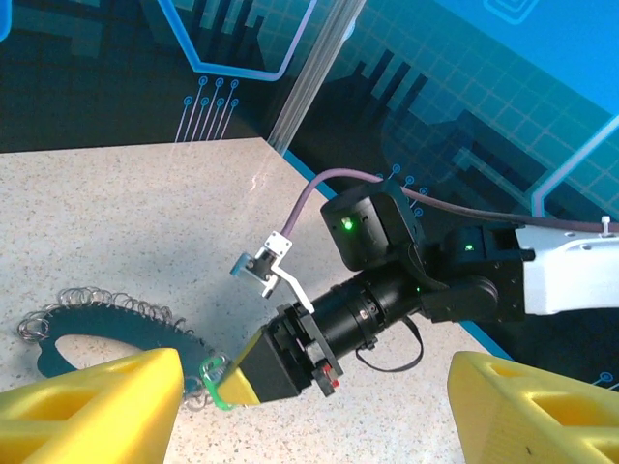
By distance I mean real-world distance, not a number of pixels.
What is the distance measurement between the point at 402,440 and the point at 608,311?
0.426 meters

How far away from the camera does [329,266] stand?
0.643m

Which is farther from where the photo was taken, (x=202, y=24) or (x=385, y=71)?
(x=385, y=71)

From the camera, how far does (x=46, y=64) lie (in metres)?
0.456

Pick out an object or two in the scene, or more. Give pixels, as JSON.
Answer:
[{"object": "silvery chain", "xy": [134, 307]}]

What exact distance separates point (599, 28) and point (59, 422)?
0.741 m

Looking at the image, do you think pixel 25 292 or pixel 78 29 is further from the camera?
pixel 78 29

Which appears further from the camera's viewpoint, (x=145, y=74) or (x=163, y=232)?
(x=145, y=74)

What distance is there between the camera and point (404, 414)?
0.488 m

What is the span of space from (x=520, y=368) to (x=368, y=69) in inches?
30.38

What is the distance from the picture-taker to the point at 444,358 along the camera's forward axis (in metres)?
0.608

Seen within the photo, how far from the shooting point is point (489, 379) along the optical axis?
0.074m

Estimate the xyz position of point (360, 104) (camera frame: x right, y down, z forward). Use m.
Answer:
(0.107, -0.265, 0.788)

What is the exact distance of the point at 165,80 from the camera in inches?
23.28

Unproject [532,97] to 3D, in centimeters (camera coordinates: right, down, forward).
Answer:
(36.4, -21.9, 60.8)

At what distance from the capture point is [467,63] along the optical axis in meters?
0.652

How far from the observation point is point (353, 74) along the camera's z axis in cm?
78.0

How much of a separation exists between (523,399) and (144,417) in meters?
0.073
